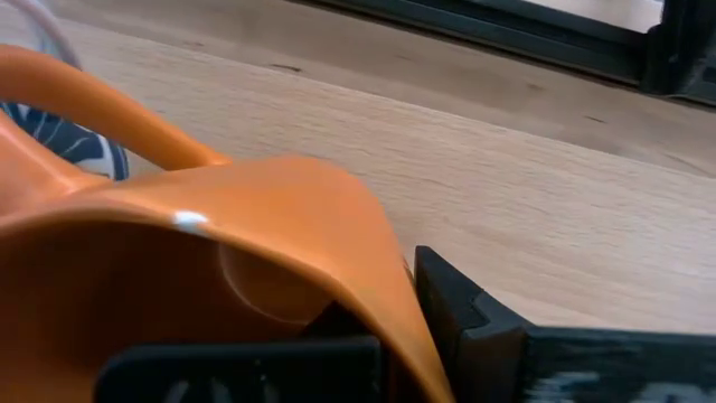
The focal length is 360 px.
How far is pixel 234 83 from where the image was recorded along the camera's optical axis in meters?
0.14

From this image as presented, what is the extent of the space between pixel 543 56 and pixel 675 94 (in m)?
0.06

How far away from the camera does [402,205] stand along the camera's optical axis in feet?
0.49

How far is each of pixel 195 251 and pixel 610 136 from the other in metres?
0.20

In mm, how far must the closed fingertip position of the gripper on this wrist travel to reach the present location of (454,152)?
58

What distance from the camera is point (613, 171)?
148mm

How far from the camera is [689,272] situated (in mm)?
155

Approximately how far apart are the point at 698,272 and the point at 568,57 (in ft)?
0.36

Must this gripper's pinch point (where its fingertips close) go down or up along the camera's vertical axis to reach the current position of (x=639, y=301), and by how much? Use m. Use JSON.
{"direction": "down", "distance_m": 0.025}

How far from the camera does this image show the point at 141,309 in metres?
0.11

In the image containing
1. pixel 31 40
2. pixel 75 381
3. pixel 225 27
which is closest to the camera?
pixel 75 381

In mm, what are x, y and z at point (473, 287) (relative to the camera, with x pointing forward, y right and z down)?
(78, 24, 18)

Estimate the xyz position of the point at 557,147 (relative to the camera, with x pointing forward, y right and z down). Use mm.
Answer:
(146, 78, -22)

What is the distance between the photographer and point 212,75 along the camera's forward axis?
139mm

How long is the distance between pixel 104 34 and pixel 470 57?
0.521 feet

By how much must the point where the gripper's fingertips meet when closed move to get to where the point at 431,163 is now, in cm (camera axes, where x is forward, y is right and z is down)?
(3.7, 1.6, -3.4)

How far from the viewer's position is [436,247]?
151 millimetres

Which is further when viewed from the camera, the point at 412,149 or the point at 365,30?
the point at 365,30

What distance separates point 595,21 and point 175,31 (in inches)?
7.82

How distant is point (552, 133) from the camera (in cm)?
18.8

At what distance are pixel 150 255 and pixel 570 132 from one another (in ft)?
0.65

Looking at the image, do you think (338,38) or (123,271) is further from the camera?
(338,38)

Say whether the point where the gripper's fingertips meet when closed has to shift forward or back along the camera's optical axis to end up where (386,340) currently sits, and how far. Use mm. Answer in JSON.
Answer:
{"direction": "back", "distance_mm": 53}

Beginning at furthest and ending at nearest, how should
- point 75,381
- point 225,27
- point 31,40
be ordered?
point 225,27 → point 31,40 → point 75,381

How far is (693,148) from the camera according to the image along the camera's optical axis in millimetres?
191

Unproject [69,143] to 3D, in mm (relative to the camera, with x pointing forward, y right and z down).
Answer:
(133, -110, -22)
